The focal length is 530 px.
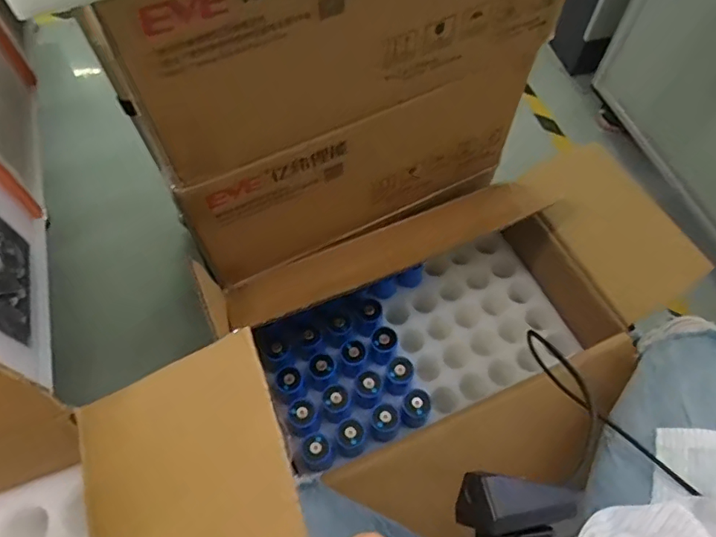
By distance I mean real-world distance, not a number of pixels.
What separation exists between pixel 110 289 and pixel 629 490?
139.5cm

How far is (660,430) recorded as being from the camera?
535 mm

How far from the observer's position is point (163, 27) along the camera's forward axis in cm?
39.8

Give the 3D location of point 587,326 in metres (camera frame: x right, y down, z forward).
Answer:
(0.343, 0.086, 0.787)

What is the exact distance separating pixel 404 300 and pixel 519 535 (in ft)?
1.898

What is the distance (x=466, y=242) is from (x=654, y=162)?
647 millimetres

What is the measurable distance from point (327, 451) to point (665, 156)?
3.299 ft

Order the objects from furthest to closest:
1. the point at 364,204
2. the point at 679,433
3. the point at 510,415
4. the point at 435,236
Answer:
1. the point at 435,236
2. the point at 364,204
3. the point at 510,415
4. the point at 679,433

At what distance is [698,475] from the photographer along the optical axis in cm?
49.3

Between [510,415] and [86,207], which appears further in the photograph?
[86,207]

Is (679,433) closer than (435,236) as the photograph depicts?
Yes

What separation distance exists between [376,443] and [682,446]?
1.223ft

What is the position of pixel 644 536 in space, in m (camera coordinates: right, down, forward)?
(0.164, 0.153, 0.301)

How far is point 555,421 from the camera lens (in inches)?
22.21

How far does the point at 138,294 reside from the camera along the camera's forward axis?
4.997ft

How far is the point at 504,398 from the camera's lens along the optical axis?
0.600 meters

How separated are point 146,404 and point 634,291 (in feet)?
1.886

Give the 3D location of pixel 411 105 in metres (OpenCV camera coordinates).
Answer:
(0.069, -0.207, 0.671)

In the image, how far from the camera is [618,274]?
0.676 metres

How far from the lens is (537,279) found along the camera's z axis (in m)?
0.857

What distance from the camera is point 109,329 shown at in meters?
1.532

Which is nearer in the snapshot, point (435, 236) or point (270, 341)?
point (270, 341)

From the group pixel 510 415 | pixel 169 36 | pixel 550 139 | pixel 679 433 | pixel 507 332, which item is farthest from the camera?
pixel 550 139
